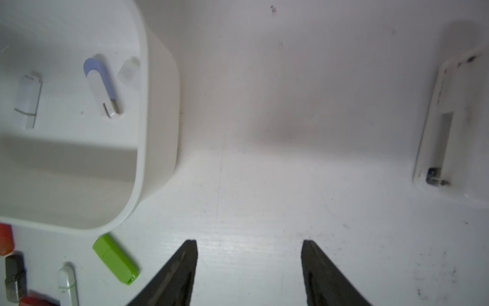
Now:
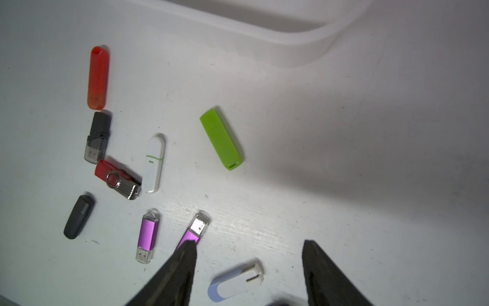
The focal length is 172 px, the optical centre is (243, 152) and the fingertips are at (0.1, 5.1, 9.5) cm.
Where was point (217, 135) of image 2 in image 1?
[109, 259]
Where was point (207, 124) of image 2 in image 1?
[99, 251]
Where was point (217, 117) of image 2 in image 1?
[106, 243]
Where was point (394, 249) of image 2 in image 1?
out of view
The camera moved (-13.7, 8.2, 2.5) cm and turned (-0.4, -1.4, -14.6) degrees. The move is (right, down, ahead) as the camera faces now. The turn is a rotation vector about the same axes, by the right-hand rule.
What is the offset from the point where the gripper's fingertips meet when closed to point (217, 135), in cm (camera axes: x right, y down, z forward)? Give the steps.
In image 1: (109, 259)
Lens distortion: small
Corrected for the turn = (109, 259) rotated by (0.4, 1.4, 14.6) degrees = (94, 219)
Shift in x = 94 - 217 = -123 px
Pixels from centre = 94 - 243 = -149 px
Depth = (focal length * move right - pixels from centre * move ahead) / shift = (172 * (-13.7) - (-149) * 2.5) / (-123) = (-2356.4 - (-372.5)) / (-123) = -1983.9 / (-123) = 16.1 cm
Right of the camera = (x - centre x) * depth / focal length = (217 - 243) * 16.1 / 172 = -2.4 cm
Down from the camera = (y - centre y) * depth / focal length = (135 - 152) * 16.1 / 172 = -1.6 cm
Offset = (right, down, depth) - fingertips = (-2.4, -1.6, 16.1) - (0.1, 5.1, 9.5) = (-2.5, -6.7, 6.6) cm
Between the fingers? no
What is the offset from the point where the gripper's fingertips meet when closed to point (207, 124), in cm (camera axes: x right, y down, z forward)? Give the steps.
In image 1: (99, 251)
Lens distortion: small
Corrected for the turn = (99, 251) rotated by (0.4, 1.4, 14.6) degrees = (87, 209)
Shift in x = 87 - 207 = -120 px
Pixels from centre = 87 - 243 = -156 px
Depth = (focal length * move right - pixels from centre * move ahead) / shift = (172 * (-13.7) - (-156) * 2.5) / (-120) = (-2356.4 - (-390)) / (-120) = -1966.4 / (-120) = 16.4 cm
Right of the camera: about -3.4 cm
Down from the camera: about -2.5 cm
Offset = (right, down, depth) - fingertips = (-3.4, -2.5, 16.4) - (0.1, 5.1, 9.5) = (-3.5, -7.6, 6.9) cm
Between the fingers? no
